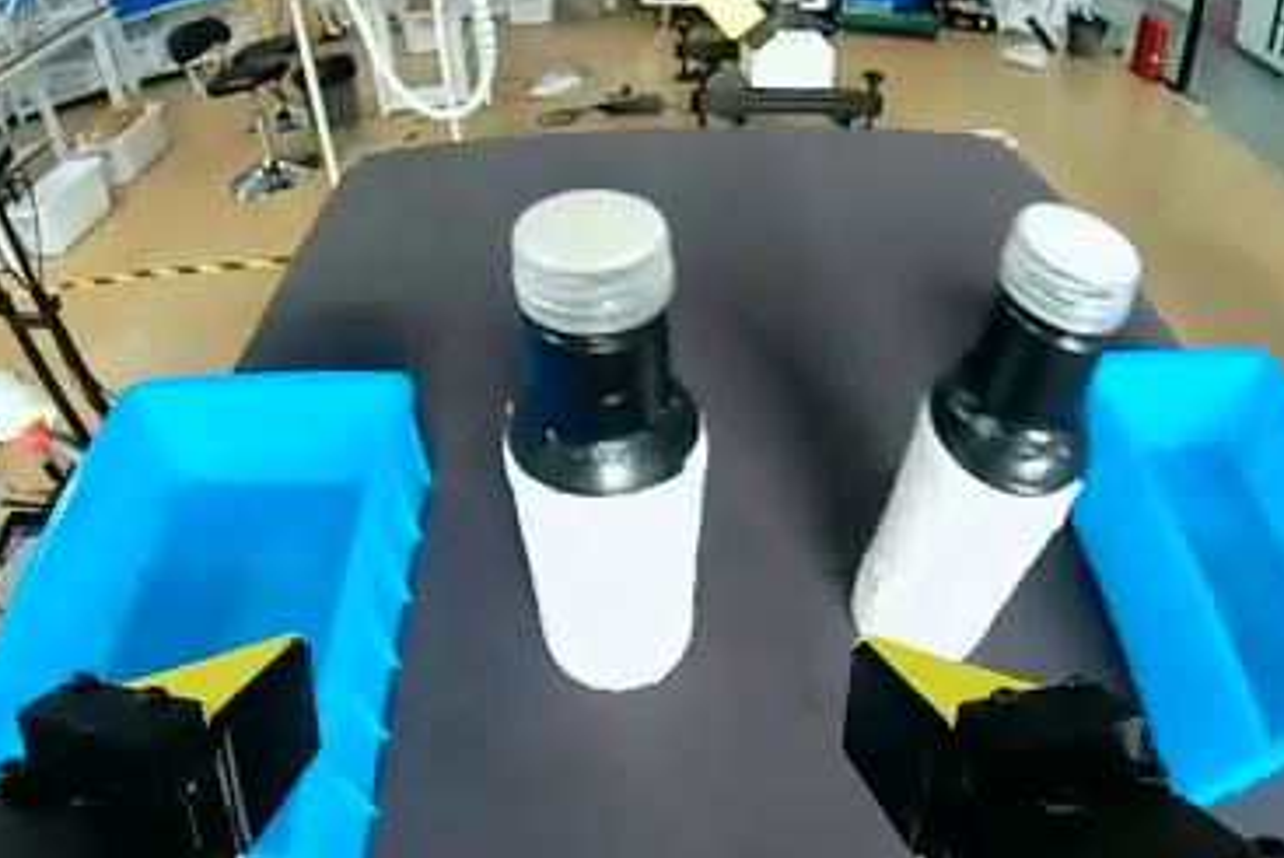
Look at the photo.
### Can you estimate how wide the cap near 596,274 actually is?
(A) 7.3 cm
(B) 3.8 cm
B

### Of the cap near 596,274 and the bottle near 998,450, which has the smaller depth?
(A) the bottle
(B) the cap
B

